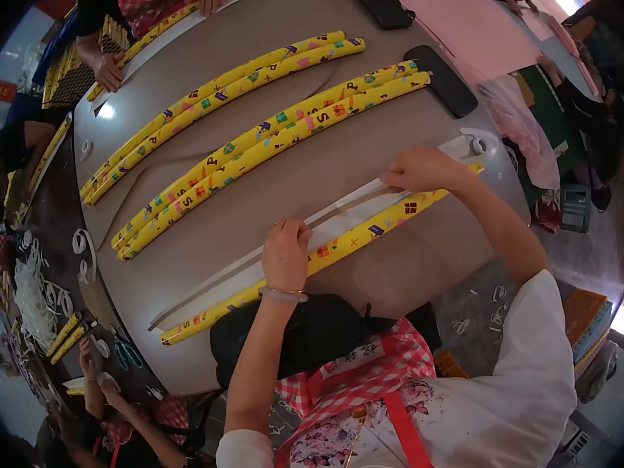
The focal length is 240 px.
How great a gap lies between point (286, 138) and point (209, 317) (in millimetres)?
325

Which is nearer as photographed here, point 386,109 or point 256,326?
point 256,326

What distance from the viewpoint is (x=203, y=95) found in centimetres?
35.1

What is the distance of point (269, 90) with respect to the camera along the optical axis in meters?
0.377

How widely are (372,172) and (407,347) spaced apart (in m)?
0.354

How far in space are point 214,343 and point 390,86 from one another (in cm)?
54.6

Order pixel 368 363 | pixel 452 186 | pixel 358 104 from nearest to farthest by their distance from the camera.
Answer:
pixel 452 186, pixel 358 104, pixel 368 363

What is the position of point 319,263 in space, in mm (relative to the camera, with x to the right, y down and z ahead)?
(12, 45, 360)

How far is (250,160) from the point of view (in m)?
0.357

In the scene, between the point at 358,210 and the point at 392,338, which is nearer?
the point at 358,210

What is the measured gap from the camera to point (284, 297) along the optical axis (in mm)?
301

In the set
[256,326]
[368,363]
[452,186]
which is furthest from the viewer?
[368,363]

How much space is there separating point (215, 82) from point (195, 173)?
0.179 m

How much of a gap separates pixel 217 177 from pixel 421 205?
32.5cm

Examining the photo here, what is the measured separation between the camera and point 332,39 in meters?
0.333

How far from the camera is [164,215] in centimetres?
37.0

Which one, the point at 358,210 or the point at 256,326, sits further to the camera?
the point at 358,210

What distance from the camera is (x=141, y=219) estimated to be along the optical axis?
370mm

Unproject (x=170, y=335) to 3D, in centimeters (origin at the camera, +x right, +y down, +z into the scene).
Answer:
(-28.5, 20.0, 38.6)

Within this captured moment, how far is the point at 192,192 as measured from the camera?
14.26 inches

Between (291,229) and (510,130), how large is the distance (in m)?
0.802

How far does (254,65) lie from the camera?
0.345 m

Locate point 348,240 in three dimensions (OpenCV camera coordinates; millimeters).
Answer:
(53, 10, 352)
